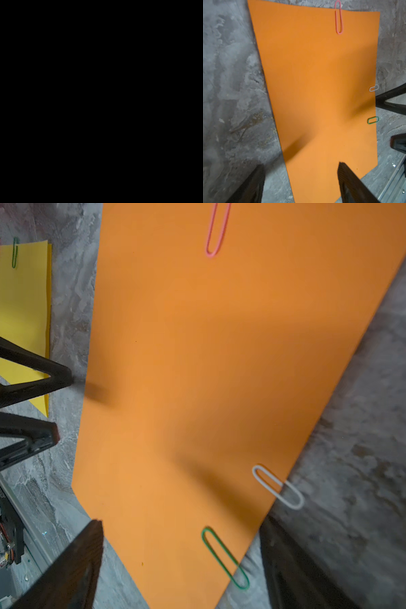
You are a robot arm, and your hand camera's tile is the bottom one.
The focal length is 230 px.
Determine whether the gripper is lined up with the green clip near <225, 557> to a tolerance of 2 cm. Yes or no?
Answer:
No
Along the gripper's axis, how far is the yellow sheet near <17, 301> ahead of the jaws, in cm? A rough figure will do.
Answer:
~20 cm
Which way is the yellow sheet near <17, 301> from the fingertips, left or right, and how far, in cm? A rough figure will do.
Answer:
Left 18 cm
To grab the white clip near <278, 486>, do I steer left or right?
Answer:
Right
